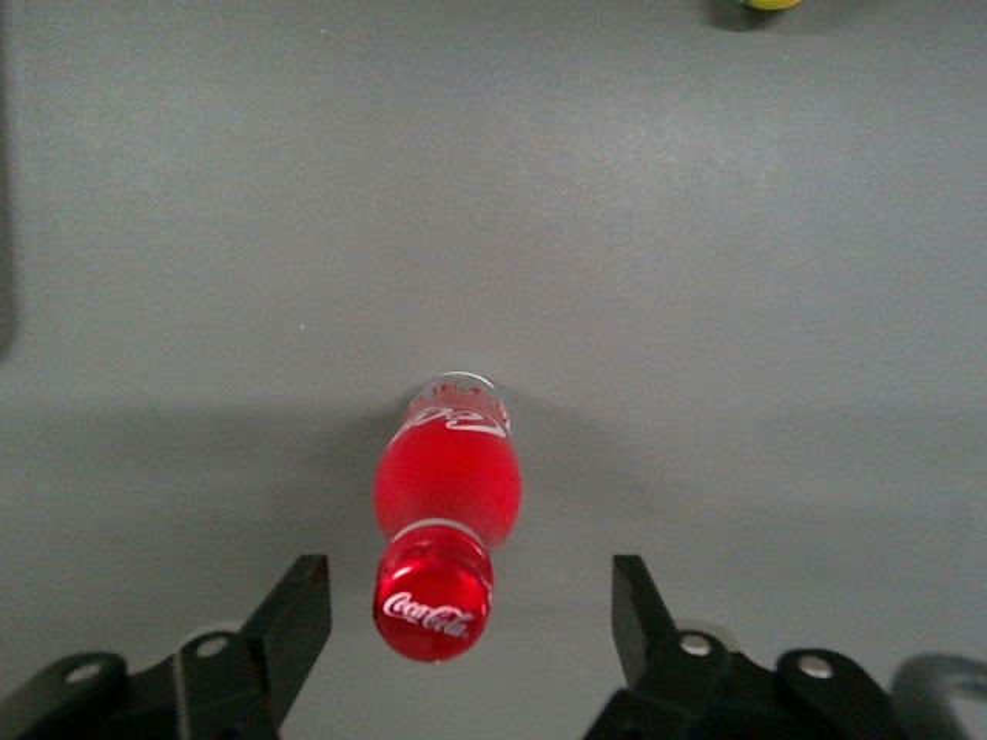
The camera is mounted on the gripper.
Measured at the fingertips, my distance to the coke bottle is 3.1 centimeters.
